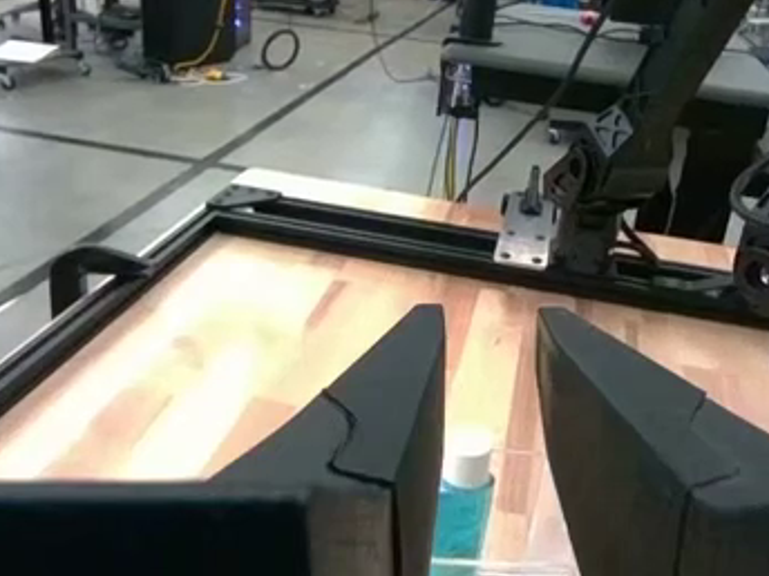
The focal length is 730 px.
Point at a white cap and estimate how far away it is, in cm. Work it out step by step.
Location: (470, 443)
Edges: (465, 485), (470, 427)
Size in pixels = sqrt((470 - 465)^2 + (485 - 427)^2) = 58 px
Actual size: about 2.6 cm
Depth = focal length * actual size / size in pixels = 730 * 2.6 / 58 = 32.7 cm
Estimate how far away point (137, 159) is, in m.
3.090
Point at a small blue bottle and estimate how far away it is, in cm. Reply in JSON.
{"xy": [466, 492], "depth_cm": 33.9}
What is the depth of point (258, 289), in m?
0.633
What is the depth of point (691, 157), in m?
0.937
